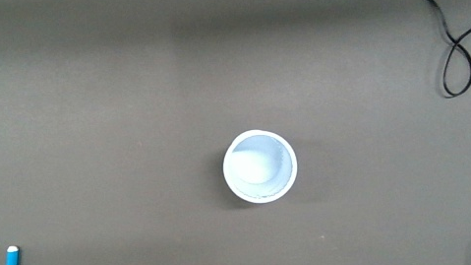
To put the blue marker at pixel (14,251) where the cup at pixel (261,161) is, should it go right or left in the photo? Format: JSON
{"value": "right"}
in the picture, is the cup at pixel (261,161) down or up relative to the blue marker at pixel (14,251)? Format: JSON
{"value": "up"}
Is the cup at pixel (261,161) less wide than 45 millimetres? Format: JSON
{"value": false}
